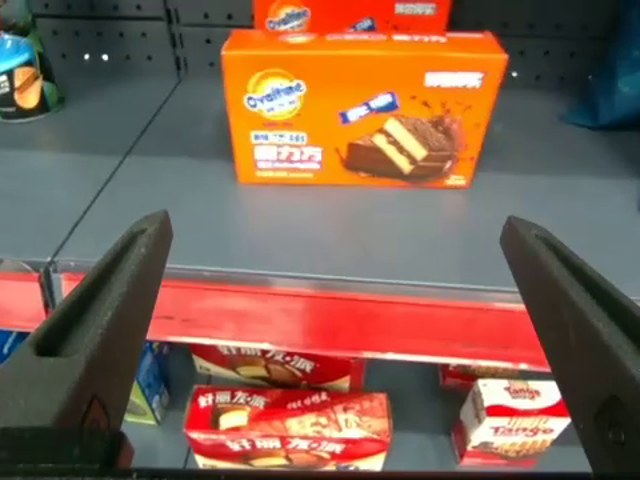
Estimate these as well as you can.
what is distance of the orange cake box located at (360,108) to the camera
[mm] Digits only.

301

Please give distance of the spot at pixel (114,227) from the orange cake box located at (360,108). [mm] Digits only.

189

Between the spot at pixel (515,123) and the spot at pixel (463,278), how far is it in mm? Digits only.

232

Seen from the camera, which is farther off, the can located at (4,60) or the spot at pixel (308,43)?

can located at (4,60)

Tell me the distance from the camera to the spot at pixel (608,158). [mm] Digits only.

379

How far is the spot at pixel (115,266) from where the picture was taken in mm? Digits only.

96

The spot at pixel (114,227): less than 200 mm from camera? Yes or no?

no

